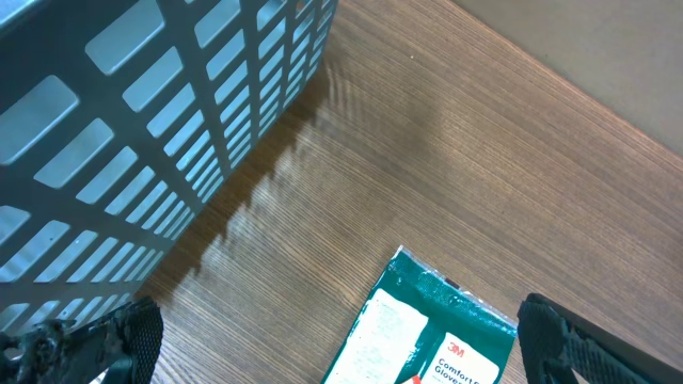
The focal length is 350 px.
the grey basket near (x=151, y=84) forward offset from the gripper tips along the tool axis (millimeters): 61
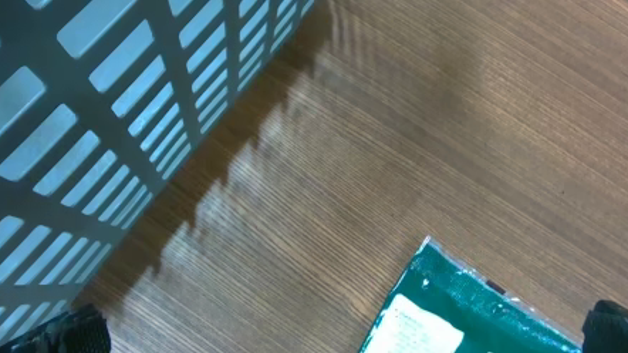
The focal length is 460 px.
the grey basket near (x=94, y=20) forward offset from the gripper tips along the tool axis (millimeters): 61
